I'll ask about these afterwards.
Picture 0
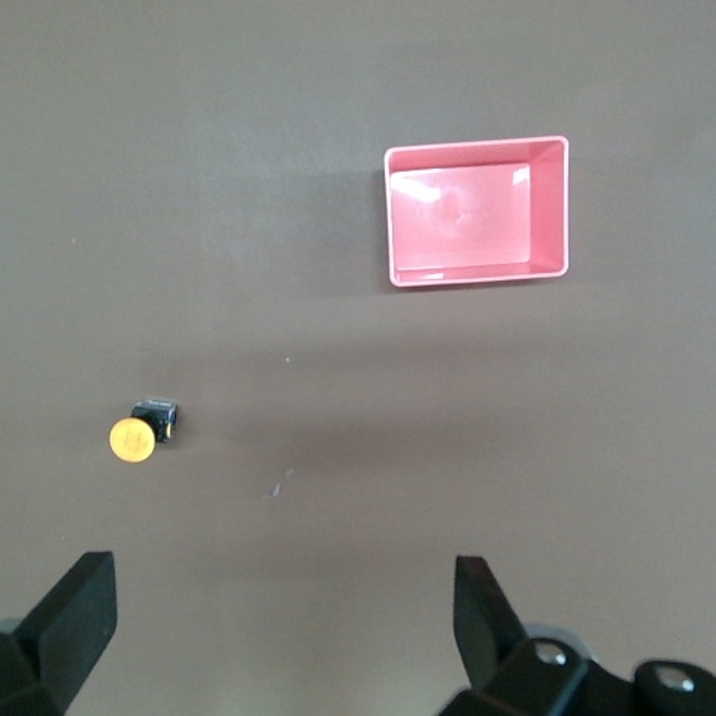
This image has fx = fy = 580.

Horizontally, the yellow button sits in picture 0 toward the left.
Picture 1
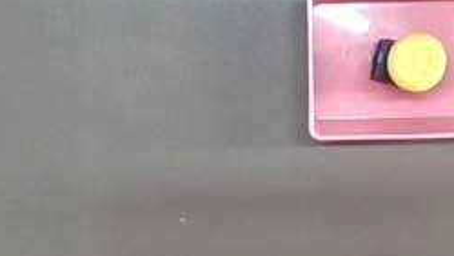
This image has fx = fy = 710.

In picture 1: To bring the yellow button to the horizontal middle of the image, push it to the left.
